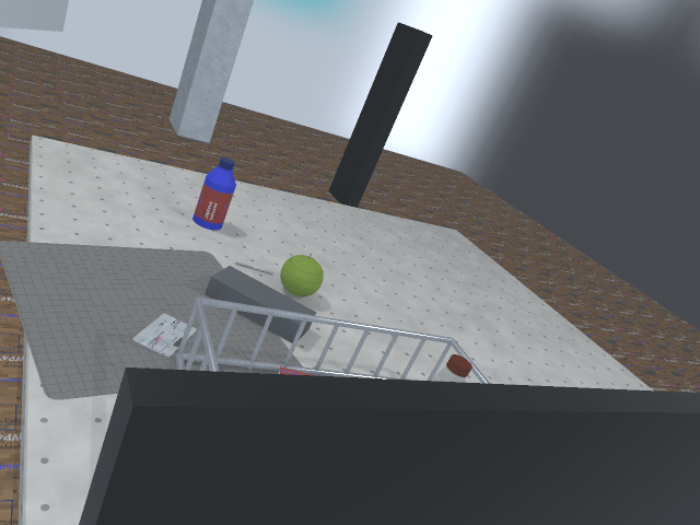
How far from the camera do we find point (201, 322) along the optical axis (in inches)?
25.37

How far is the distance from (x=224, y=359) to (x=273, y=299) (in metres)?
0.171

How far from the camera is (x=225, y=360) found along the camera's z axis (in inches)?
29.32

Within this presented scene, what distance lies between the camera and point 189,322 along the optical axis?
0.696 meters

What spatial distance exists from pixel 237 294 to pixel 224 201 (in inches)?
11.38

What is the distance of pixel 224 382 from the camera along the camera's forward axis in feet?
0.709

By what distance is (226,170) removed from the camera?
1.081 m

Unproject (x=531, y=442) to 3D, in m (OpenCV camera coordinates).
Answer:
(0.095, 0.096, 0.313)

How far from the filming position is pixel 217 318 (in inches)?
33.14

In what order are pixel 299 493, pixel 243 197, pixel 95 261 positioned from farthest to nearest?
1. pixel 243 197
2. pixel 95 261
3. pixel 299 493

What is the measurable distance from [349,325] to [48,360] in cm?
37.6

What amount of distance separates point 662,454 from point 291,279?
661 millimetres

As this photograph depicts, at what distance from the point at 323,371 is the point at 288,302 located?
14.0 cm

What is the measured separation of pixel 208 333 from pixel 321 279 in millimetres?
383

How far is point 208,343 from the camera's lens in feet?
2.005

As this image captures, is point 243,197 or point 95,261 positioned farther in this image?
point 243,197

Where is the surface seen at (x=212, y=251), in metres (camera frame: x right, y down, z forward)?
(-0.252, -0.021, 1.034)

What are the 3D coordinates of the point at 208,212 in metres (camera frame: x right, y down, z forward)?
(-0.276, -0.097, 1.095)

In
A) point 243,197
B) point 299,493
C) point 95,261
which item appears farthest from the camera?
point 243,197

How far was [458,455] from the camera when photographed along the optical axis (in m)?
0.289

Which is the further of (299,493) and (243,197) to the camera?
(243,197)

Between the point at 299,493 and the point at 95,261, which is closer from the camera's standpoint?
the point at 299,493

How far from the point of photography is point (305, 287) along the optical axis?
97.7cm
